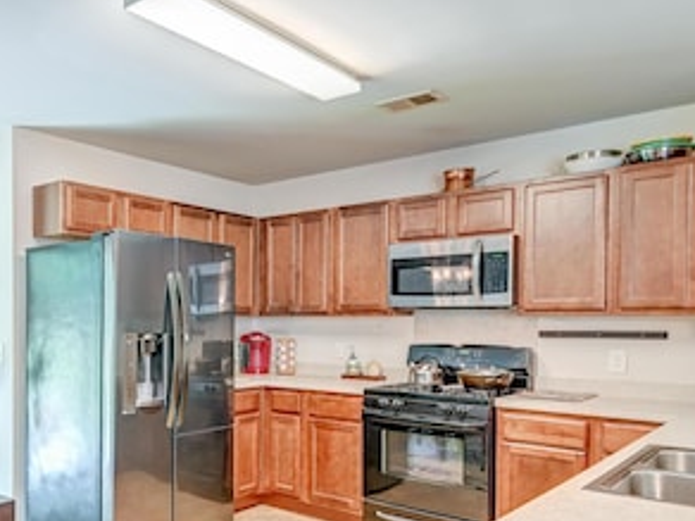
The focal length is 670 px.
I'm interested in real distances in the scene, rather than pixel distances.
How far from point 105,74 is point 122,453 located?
1.81 metres

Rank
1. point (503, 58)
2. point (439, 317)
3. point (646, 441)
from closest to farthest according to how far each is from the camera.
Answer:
point (646, 441)
point (503, 58)
point (439, 317)

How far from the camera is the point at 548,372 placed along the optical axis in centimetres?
429

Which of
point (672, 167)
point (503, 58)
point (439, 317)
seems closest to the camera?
point (503, 58)

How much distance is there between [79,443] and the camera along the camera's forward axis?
3189 mm

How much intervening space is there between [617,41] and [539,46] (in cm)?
29

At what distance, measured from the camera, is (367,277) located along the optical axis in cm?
462

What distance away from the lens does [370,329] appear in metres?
4.90

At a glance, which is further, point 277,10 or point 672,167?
point 672,167

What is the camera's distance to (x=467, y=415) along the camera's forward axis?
374 cm

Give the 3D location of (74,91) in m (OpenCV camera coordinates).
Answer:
(-1.31, -0.81, 3.10)

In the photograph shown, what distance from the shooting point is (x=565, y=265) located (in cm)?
398

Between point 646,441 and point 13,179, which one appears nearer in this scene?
point 646,441

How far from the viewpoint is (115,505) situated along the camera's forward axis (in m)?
3.06

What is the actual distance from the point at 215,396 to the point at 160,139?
1.59 m

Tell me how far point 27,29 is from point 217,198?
2.74m

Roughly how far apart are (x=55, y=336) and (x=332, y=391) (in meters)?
1.77

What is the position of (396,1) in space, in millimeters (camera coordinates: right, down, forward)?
(136, -885, 2509)

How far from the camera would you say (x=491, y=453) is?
368 centimetres

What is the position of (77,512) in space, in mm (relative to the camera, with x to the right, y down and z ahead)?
(-1412, 1327, 3183)

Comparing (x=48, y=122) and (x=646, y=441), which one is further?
(x=48, y=122)

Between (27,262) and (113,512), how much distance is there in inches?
59.4

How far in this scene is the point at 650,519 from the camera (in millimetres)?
1552
